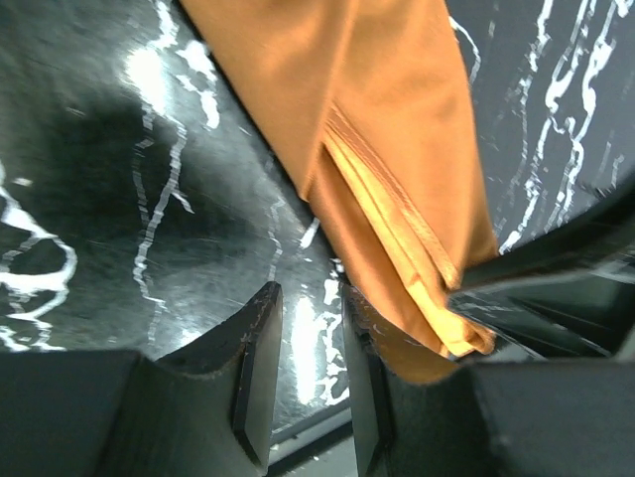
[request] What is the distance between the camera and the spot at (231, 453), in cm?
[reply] Approx. 6.6 centimeters
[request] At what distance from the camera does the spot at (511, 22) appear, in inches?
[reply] Approx. 7.6 inches
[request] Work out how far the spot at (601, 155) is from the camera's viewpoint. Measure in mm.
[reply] Approx. 307 millimeters
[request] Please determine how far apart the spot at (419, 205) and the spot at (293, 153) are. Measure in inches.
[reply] Approx. 3.0 inches
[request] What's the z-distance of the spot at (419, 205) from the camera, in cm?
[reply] Approx. 18.6 centimeters
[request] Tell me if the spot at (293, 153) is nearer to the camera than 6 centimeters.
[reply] No
